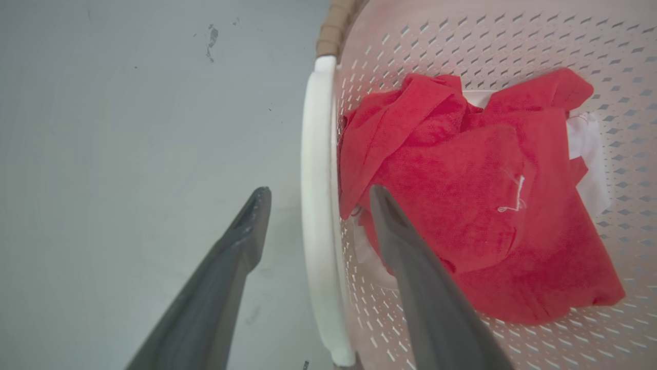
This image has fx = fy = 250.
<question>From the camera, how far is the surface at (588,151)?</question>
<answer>~25 cm</answer>
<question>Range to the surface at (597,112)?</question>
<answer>~24 cm</answer>
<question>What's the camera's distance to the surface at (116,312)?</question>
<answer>~28 cm</answer>
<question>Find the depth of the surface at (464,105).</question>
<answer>~22 cm</answer>
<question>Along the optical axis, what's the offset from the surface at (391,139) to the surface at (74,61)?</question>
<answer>~12 cm</answer>
